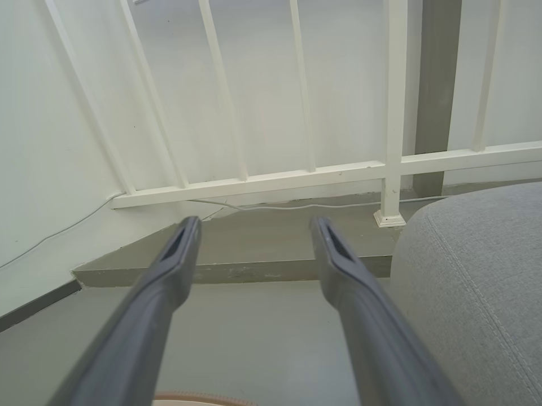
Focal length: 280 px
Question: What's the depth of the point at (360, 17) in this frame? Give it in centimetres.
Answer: 76.9 cm

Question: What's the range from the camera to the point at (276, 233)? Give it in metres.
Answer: 0.848 m

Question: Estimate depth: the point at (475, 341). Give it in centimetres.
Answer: 26.2 cm

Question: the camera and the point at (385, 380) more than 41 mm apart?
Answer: Yes

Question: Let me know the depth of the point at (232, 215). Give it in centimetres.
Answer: 99.6 cm

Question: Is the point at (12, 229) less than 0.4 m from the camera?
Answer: No

